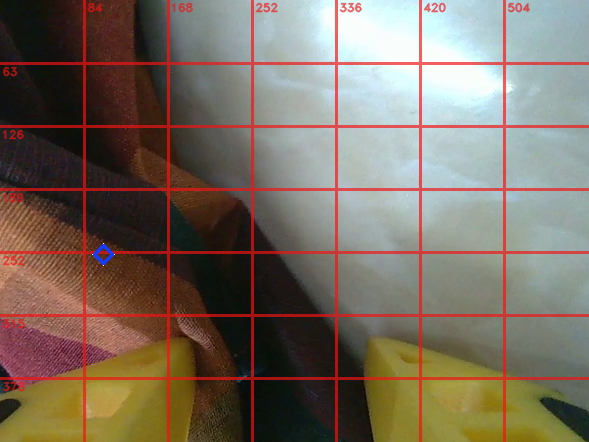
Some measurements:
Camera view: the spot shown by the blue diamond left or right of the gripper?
It's left for the spot shown by the blue diamond.
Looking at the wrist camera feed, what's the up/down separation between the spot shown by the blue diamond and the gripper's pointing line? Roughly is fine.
Just 1 inch up.
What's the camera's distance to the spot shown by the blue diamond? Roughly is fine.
It's roughly 3 inches from the lens.
